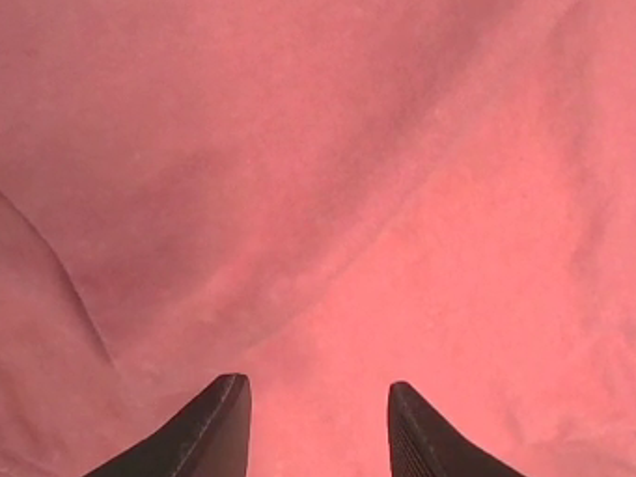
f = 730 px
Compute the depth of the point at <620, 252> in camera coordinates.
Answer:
Approx. 253 mm
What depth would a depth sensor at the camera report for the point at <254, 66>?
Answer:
Approx. 188 mm
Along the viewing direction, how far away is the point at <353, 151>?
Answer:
Approx. 207 mm
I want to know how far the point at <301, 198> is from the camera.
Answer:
Approx. 209 mm
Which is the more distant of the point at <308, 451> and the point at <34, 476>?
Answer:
The point at <308, 451>
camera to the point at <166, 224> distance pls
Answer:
Approx. 201 mm
